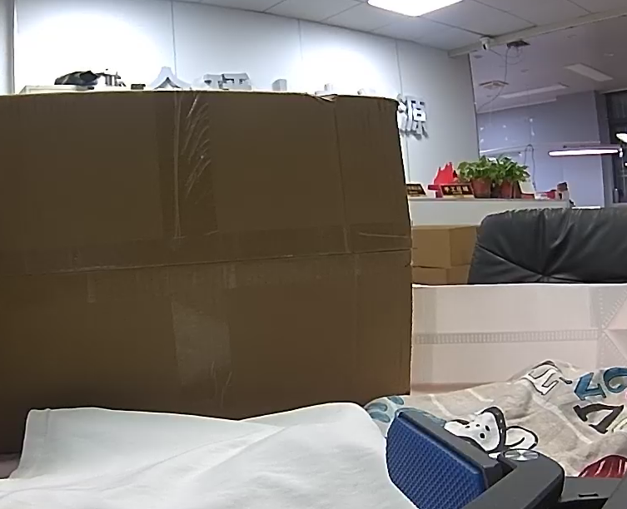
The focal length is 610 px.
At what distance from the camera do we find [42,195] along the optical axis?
424mm

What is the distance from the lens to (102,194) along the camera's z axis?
44.5 centimetres

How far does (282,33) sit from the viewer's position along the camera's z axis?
475.4cm

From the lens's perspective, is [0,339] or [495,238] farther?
[495,238]

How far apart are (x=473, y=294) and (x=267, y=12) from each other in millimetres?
4485

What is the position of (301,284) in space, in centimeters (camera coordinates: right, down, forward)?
(-1.0, 2.5, 51.6)

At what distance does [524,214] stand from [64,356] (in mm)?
1694

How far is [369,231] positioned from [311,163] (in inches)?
3.09

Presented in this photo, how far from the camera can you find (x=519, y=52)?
18.682 ft

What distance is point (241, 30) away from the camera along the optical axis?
14.823 ft

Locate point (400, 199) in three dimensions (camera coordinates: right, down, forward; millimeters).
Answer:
(79, -49, 556)

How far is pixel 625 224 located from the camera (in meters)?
1.594

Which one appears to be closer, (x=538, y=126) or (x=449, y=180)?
(x=449, y=180)

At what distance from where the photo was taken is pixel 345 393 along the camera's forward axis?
53.9 centimetres

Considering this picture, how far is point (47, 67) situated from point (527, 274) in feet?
10.479

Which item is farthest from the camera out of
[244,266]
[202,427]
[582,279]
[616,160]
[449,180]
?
[616,160]

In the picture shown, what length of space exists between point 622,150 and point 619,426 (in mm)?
6695

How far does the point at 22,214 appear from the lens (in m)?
0.417

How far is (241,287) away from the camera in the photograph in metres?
0.494

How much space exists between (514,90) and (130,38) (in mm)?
3944

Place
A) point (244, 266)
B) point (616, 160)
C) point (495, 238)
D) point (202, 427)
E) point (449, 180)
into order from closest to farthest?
point (202, 427)
point (244, 266)
point (495, 238)
point (449, 180)
point (616, 160)

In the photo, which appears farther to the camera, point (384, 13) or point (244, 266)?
point (384, 13)

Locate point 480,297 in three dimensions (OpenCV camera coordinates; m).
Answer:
(0.175, 0.043, 0.633)
